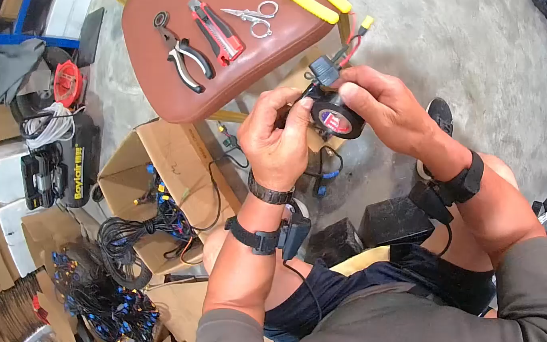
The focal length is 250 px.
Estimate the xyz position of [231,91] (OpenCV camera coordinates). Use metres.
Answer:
(-0.067, -0.121, 0.367)

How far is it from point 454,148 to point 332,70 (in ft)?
0.549

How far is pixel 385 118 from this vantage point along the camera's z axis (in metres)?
0.225

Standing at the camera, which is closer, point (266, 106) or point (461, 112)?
point (266, 106)

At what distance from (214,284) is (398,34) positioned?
0.825 meters

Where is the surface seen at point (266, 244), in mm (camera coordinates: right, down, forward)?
(-11, 96, 316)

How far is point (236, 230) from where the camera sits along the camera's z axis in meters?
0.327

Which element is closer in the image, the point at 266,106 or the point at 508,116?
the point at 266,106

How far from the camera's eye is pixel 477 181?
20.8cm

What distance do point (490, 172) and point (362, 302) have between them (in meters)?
0.286

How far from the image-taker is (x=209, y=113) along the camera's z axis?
396mm

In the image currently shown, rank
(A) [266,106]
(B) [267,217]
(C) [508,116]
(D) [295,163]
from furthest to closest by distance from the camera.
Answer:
1. (C) [508,116]
2. (B) [267,217]
3. (D) [295,163]
4. (A) [266,106]

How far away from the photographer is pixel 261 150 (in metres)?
0.255

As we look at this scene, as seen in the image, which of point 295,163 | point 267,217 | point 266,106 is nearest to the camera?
point 266,106

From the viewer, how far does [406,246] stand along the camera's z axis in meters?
0.470

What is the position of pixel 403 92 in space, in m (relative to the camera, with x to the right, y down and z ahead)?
(0.135, -0.083, 0.225)

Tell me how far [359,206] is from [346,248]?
201mm

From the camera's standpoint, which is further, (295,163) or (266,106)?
(295,163)

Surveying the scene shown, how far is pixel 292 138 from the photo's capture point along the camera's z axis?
0.864 feet

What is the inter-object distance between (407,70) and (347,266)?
619mm

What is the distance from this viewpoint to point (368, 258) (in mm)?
539

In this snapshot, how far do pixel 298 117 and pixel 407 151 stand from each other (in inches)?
4.95

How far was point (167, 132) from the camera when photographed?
2.270 ft
